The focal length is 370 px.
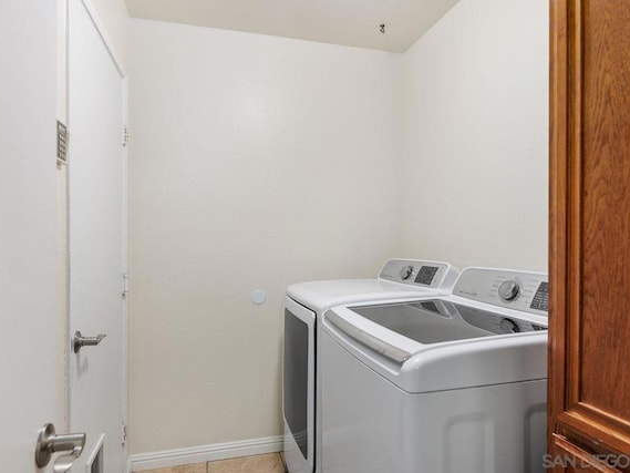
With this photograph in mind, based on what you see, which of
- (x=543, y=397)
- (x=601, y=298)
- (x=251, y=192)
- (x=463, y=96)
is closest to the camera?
(x=601, y=298)

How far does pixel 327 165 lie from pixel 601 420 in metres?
1.88

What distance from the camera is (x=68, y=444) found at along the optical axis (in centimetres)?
65

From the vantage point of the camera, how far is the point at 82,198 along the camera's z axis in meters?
1.23

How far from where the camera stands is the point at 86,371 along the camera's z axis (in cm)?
124

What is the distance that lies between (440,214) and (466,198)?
0.24m

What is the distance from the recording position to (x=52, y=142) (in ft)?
2.45

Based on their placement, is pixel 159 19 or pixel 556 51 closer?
pixel 556 51

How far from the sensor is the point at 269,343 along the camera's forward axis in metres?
2.20

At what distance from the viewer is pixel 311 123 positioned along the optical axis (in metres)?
2.28

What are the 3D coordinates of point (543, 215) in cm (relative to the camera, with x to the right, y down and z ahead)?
(86, -8, 137)

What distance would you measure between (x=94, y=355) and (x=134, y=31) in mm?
1691

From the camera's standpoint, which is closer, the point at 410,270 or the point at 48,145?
the point at 48,145

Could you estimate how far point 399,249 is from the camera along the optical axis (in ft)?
7.90

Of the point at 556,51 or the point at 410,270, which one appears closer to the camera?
the point at 556,51

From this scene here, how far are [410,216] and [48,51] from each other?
1968 mm

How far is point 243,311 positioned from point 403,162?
138cm

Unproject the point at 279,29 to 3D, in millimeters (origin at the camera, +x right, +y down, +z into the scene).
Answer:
(-203, -1188, 2127)

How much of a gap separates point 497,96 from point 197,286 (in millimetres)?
1794

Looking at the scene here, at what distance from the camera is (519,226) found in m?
1.49

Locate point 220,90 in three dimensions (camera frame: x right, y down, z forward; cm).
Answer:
(-54, -84, 215)

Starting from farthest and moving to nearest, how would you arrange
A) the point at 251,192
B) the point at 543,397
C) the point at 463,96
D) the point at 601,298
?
the point at 251,192 → the point at 463,96 → the point at 543,397 → the point at 601,298

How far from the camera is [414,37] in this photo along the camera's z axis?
7.27 ft
